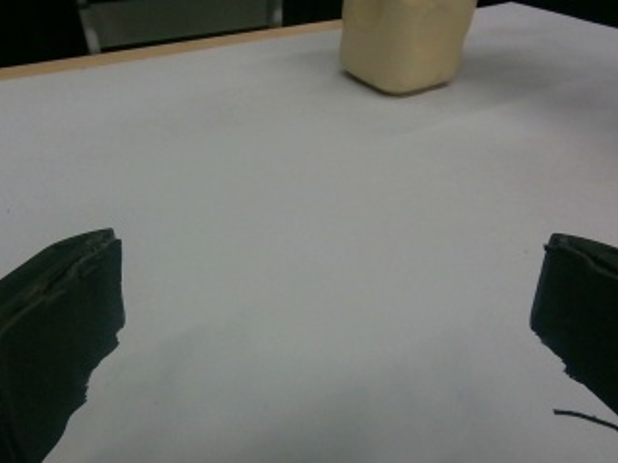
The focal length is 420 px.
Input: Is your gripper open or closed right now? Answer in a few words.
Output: It is open.
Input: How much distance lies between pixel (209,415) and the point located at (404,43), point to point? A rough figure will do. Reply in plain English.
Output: It's about 0.29 metres.
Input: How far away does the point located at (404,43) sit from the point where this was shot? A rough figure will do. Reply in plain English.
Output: About 0.31 metres from the camera.
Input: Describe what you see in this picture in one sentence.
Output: A pale yellow object with rounded corners, only its lower part in view, sits near the far edge of a white surface, with dark, worn-looking gripper fingers at the left and right sides of the view.
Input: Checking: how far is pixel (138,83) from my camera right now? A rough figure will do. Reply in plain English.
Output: Roughly 0.35 metres.
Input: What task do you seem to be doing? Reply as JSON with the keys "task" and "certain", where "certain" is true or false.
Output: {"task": "possibly approaching the pale yellow object on the white surface to pick it up, or just having released it", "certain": false}
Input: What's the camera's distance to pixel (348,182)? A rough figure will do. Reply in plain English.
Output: About 0.25 metres from the camera.
